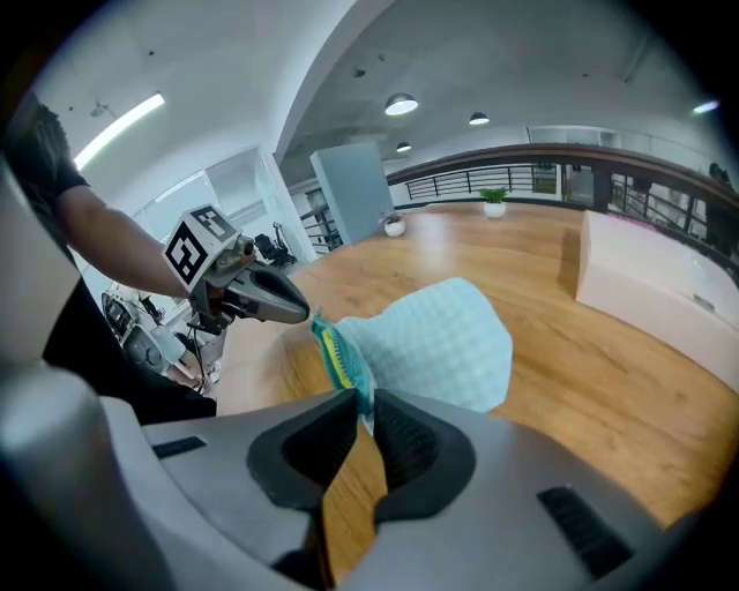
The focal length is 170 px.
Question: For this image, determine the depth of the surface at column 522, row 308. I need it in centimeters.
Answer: 16cm

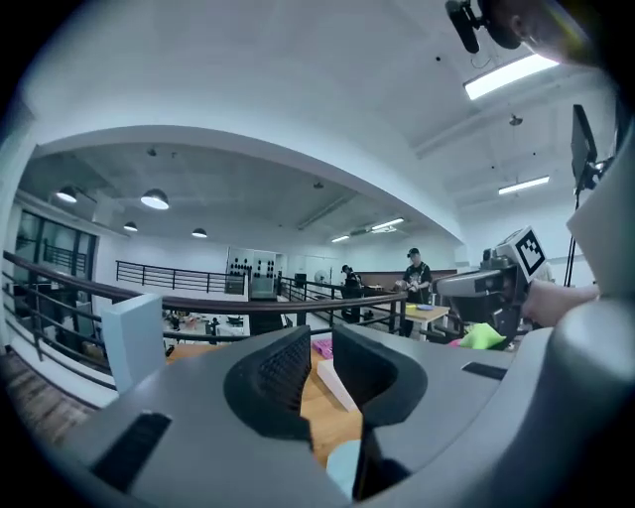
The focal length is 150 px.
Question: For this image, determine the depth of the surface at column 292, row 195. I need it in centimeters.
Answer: 420cm

